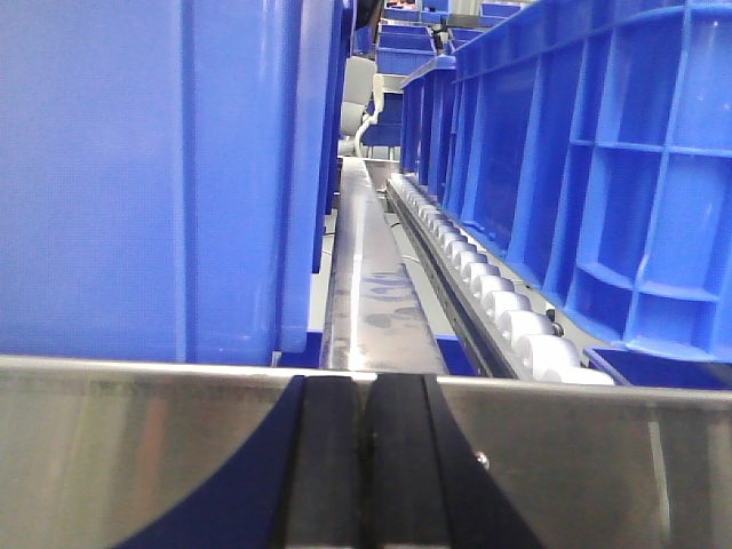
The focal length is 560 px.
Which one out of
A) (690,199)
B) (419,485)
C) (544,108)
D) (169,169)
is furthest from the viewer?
(544,108)

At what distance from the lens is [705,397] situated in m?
0.170

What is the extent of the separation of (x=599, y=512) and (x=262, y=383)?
10.5 cm

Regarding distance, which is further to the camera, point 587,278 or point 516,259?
point 516,259

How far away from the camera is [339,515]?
7.1 centimetres

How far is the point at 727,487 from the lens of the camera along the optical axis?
17.0 centimetres

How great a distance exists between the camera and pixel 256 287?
0.673 feet

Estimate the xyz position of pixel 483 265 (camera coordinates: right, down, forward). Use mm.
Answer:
(95, 13, 416)

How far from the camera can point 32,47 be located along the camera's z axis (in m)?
0.174

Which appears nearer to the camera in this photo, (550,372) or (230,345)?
(230,345)

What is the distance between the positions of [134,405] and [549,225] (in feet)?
0.796

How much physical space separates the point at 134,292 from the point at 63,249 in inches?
1.06

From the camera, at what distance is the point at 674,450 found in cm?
17.7

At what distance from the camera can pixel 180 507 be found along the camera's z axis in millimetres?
69

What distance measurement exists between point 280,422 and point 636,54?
23.0 cm

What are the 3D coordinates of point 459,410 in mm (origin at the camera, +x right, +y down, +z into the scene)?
(34, 53, 183)

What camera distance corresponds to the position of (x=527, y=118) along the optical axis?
1.248ft

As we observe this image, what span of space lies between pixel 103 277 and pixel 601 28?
0.239m

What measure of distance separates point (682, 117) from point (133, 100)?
0.664 feet

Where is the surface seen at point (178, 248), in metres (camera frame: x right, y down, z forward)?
(-0.059, 0.000, 0.189)

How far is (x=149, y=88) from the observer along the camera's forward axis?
0.509 ft

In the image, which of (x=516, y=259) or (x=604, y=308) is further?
(x=516, y=259)

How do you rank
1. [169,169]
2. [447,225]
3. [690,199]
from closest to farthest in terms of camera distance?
[169,169] < [690,199] < [447,225]
